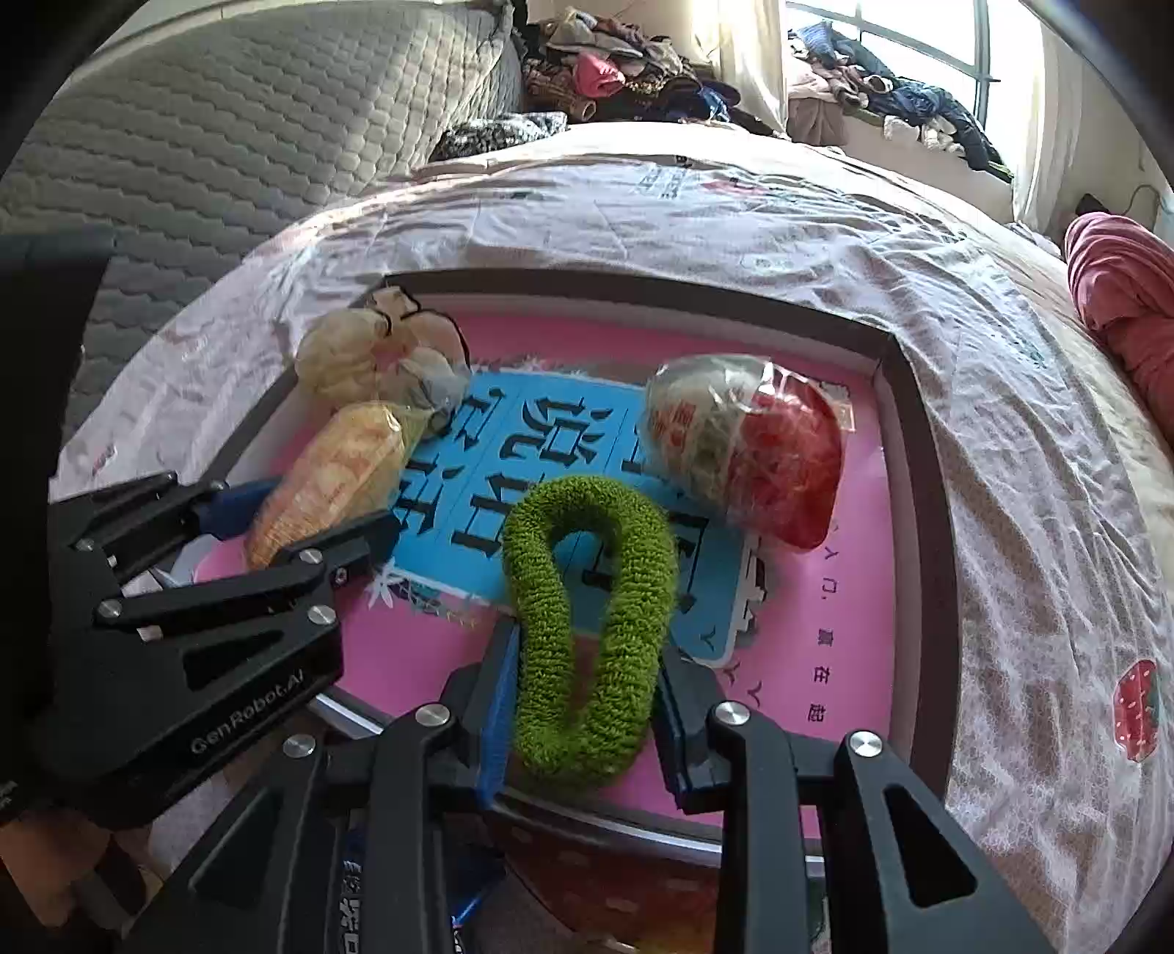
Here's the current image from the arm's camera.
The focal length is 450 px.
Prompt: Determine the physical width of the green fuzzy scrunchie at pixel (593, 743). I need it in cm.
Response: About 4 cm.

